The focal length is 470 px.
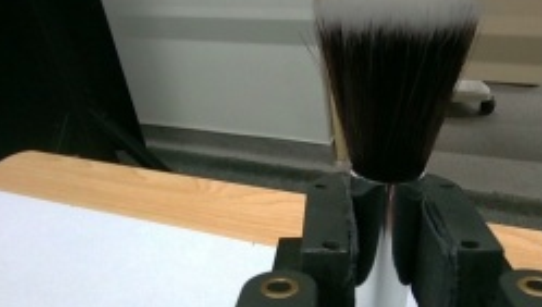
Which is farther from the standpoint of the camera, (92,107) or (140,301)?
(92,107)

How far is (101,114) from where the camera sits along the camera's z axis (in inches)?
62.33

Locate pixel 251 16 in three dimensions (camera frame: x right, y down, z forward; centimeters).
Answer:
(-5.2, -40.7, 146.3)

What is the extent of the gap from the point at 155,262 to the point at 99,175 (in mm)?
211

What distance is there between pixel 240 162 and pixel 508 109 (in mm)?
1054

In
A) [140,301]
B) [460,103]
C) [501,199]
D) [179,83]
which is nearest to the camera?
[140,301]

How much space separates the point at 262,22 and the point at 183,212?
1.082 meters

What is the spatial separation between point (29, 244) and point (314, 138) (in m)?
1.212

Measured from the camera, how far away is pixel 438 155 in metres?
1.566

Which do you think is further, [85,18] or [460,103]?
[460,103]

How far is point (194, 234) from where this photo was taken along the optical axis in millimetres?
411

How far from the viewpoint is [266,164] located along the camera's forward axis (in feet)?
5.509

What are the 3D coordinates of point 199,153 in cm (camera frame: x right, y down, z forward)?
(-25.7, 0.3, 181.2)

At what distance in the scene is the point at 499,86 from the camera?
193.7 centimetres

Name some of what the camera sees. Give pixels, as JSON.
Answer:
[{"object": "brush", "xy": [397, 66]}]

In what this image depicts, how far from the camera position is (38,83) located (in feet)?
4.900

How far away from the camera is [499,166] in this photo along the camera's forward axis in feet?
4.763

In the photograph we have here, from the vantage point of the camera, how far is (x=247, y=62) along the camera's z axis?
5.070ft
